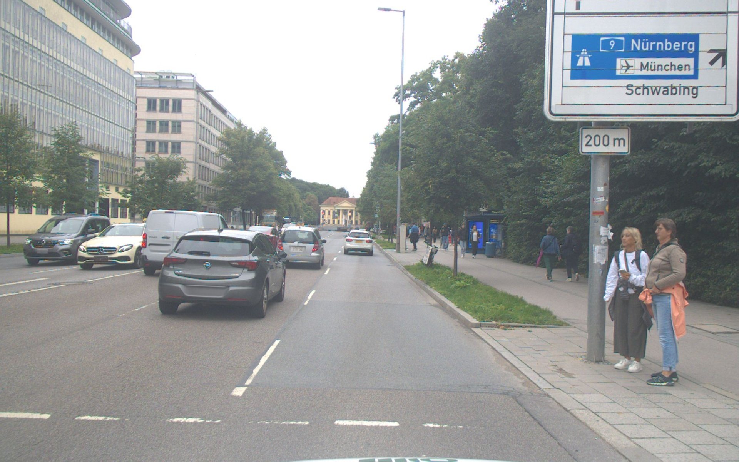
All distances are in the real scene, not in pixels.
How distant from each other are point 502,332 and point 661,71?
4.30 metres

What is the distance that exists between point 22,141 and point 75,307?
2430 cm

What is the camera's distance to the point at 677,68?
24.5ft

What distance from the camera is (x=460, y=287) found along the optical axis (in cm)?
1631

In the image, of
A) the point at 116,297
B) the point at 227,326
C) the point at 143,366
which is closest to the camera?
the point at 143,366

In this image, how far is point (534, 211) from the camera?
27.4 metres

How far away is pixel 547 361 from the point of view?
7614 millimetres

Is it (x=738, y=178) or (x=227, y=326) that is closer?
(x=227, y=326)

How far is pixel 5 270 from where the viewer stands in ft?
66.0

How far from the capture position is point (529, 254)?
94.9ft

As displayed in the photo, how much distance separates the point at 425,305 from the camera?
1363 cm

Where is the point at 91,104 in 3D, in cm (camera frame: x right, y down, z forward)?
(-2676, -1101, 5847)

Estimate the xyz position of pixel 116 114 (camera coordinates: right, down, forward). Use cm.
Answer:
(-2693, -1113, 6453)

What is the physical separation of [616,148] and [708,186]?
28.5 ft

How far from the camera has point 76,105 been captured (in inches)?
2180

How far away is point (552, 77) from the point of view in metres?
7.63

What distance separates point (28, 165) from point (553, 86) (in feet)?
98.8

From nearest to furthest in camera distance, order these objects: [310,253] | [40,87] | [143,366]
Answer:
[143,366] → [310,253] → [40,87]

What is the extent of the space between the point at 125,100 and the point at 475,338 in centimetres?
6558

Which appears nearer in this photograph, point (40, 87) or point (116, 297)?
point (116, 297)

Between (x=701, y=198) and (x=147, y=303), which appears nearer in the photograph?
(x=147, y=303)

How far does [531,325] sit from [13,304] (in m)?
8.92

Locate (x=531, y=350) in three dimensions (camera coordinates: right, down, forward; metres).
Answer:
(2.07, 1.56, 8.25)
